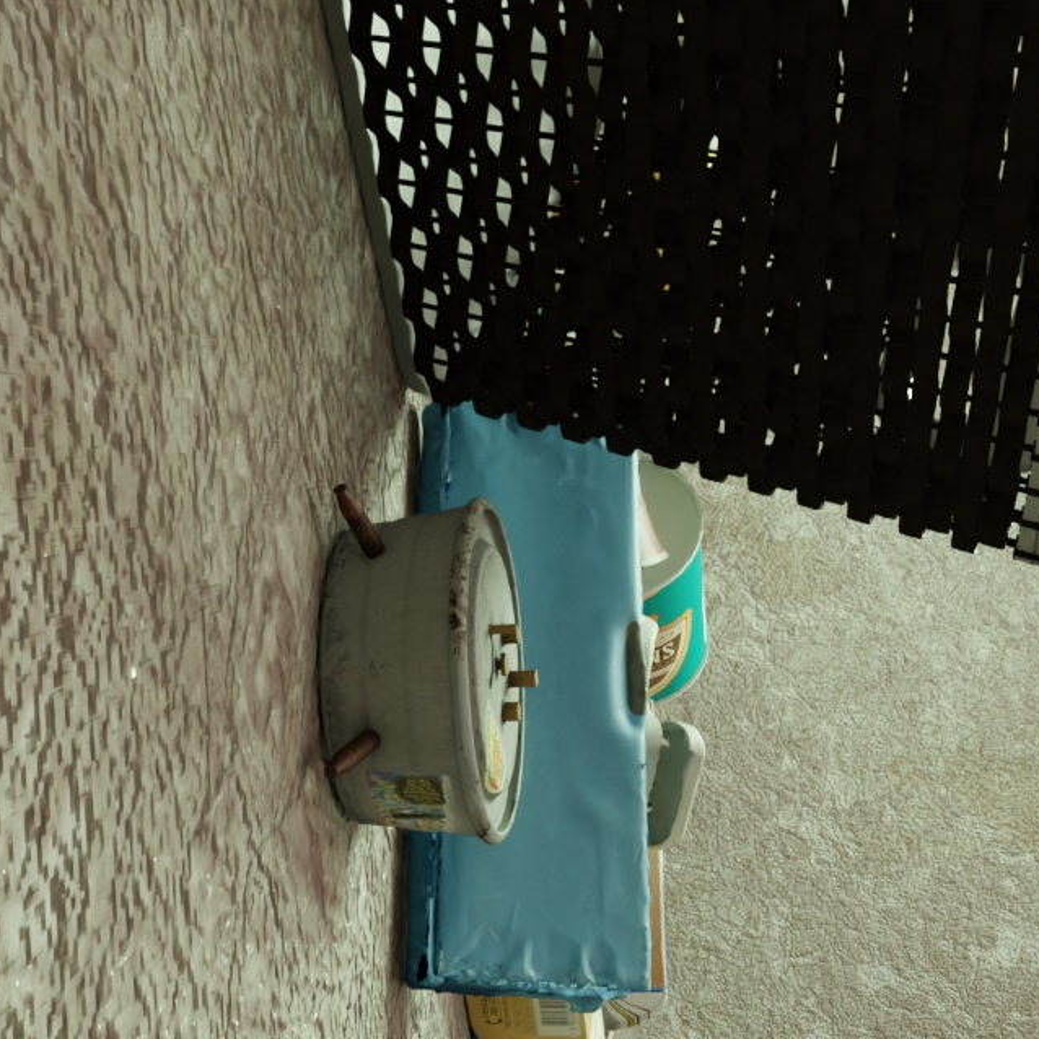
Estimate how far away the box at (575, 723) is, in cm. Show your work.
Edges: (510, 415), (510, 996)
Real size: about 22.2 cm
Size in pixels = 996 - 415 = 581 px
Focal length: about 1490 px
Depth = focal length * real size / size in pixels = 1490 * 22.2 / 581 = 56.9 cm
